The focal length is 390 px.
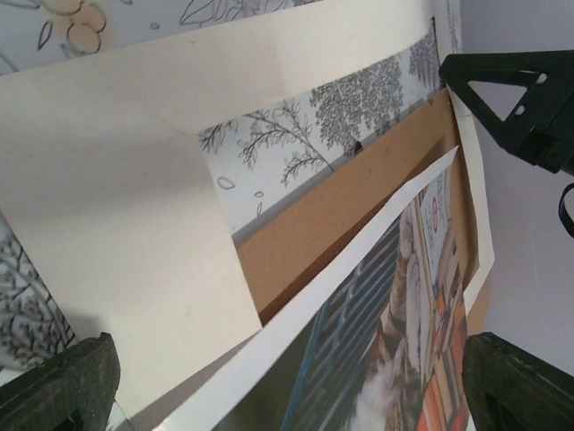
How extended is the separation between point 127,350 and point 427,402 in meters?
0.27

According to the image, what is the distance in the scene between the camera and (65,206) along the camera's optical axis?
0.09m

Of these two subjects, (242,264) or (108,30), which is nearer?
(108,30)

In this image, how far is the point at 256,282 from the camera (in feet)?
0.47

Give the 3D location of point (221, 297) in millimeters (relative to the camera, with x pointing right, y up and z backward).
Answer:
(-23, -28, -132)

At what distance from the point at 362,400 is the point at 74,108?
198mm

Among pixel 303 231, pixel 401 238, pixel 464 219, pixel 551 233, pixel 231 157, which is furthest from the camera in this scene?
pixel 551 233

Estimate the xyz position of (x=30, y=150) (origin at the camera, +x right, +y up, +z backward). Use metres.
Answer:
(-0.057, 0.014, -0.084)

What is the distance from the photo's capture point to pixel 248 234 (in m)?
0.14

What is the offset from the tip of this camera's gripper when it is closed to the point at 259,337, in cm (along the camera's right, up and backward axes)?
(-1.0, -1.0, -4.6)

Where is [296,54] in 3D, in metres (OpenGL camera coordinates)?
(0.004, 0.069, -0.166)

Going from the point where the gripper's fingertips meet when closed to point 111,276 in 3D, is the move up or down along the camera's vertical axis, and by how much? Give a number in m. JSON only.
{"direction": "up", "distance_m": 0.018}

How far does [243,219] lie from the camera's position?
0.461 feet

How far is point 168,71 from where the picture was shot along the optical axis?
11.3 centimetres

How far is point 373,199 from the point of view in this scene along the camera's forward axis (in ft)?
0.73

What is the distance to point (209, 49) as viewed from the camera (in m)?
0.13

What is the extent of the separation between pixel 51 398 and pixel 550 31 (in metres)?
0.52

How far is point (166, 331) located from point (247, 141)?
0.07 meters

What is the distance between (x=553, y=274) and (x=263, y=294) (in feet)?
1.52

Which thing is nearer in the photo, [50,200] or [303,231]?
[50,200]

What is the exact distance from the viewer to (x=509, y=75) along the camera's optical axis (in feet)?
0.86

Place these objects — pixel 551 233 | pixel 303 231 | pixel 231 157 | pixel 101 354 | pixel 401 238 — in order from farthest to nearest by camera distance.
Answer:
1. pixel 551 233
2. pixel 401 238
3. pixel 303 231
4. pixel 231 157
5. pixel 101 354

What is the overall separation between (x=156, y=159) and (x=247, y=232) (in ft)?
0.15

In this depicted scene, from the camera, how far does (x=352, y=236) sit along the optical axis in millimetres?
199

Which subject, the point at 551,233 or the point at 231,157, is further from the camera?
the point at 551,233

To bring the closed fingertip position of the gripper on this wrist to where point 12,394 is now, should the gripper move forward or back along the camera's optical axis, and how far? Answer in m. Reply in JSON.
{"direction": "back", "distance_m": 0.033}

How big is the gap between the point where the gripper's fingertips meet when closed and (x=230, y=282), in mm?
46
